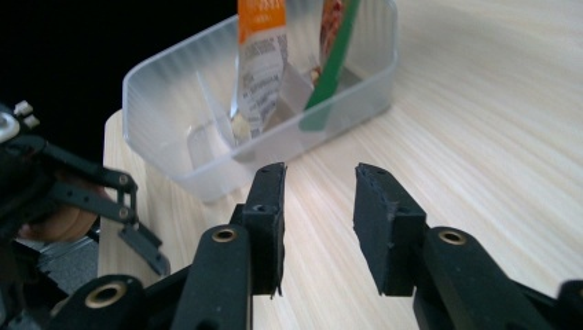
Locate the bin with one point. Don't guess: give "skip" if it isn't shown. column 171, row 88
